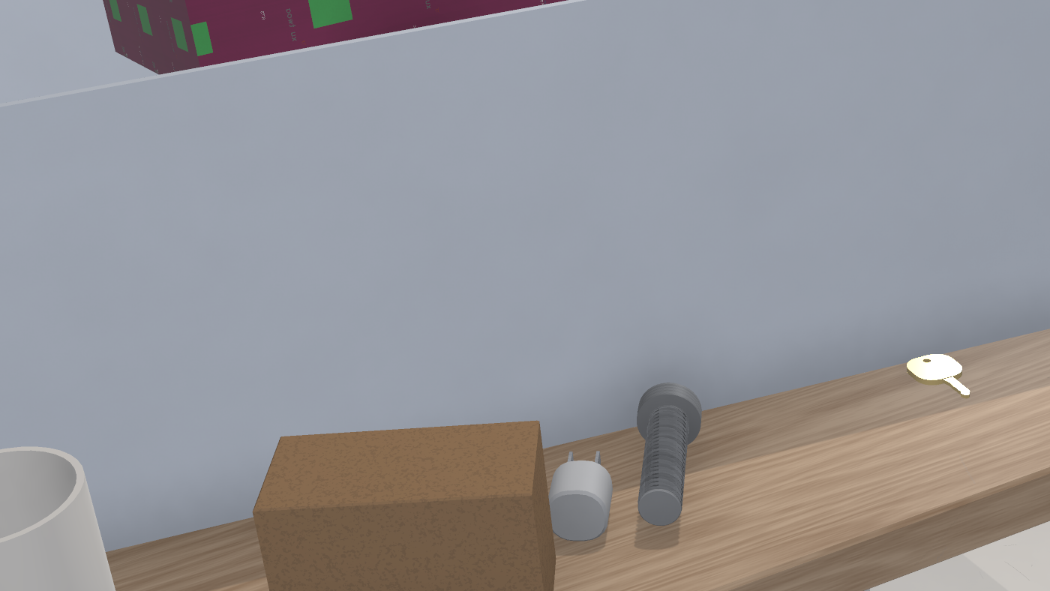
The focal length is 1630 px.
Work out how far pixel 124,369 is from the camera's viewpoint. Give it in centimeters.

Around 73.1 centimeters.

Work out how far the box located at 409,511 is from the camera's viewpoint. Give it in centimeters.

Around 64.5 centimeters.

Work out how far the plug located at 580,499 is from the camera's viewpoint. Give it in centimeters.

Around 72.0 centimeters.

